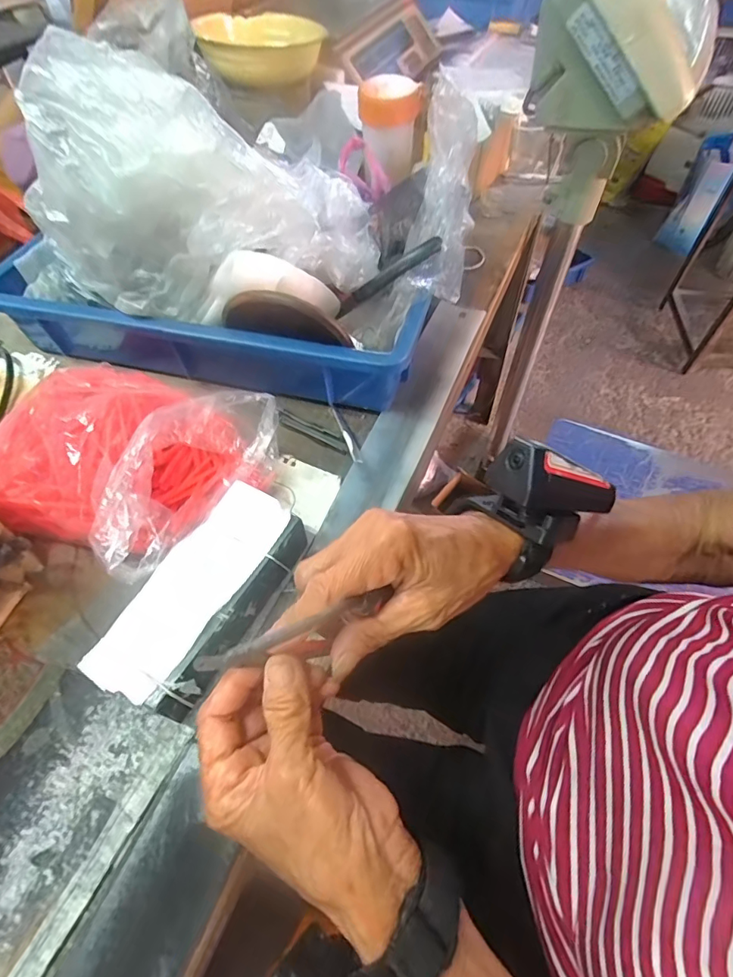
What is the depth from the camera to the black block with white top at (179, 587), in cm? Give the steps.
Edge pixels: (281, 504), (124, 698)
Real size across the line of sight ≈ 17.4 cm
Size in the image = sqrt((281 - 124)^2 + (698 - 504)^2) = 250 px
Focal length ≈ 480 px
Depth = focal length * real size / size in the image = 480 * 17.4 / 250 = 33.4 cm
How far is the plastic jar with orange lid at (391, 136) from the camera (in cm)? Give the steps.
Edge pixels: (390, 74), (390, 186)
Real size across the line of sight ≈ 14.0 cm
Size in the image = 186 - 74 = 112 px
Depth = focal length * real size / size in the image = 480 * 14.0 / 112 = 60.0 cm
